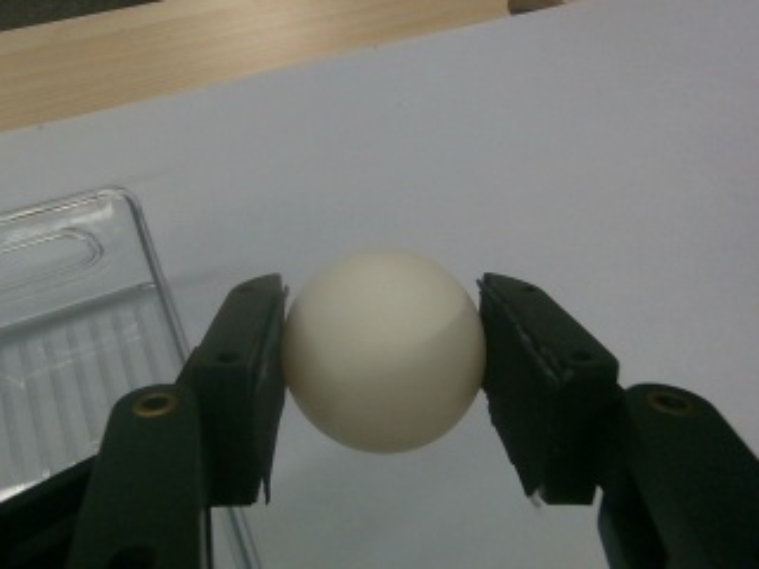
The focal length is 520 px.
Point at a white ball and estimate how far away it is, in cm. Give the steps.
Pixel: (383, 333)
Opposite edges: (384, 252), (384, 451)
Size in pixels = 451 - 252 = 199 px
Physical size: about 3.6 cm
Depth = focal length * physical size / size in pixels = 520 * 3.6 / 199 = 9.4 cm
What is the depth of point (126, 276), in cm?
24.4
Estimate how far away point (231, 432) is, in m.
0.07
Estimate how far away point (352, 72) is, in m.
0.31
